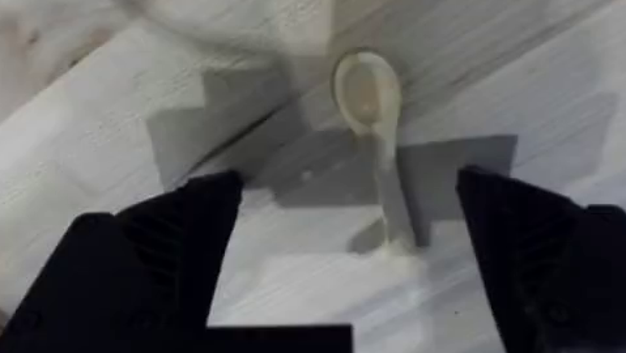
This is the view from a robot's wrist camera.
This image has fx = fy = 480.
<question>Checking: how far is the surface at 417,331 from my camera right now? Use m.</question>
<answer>0.262 meters.</answer>
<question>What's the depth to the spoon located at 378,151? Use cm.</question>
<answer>19.4 centimeters.</answer>
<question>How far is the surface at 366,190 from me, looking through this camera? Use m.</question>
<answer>0.210 meters.</answer>
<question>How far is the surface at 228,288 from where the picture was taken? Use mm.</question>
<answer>246 millimeters.</answer>
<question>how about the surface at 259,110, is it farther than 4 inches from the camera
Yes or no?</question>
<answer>Yes.</answer>
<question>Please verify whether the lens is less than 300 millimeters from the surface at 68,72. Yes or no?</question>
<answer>Yes.</answer>
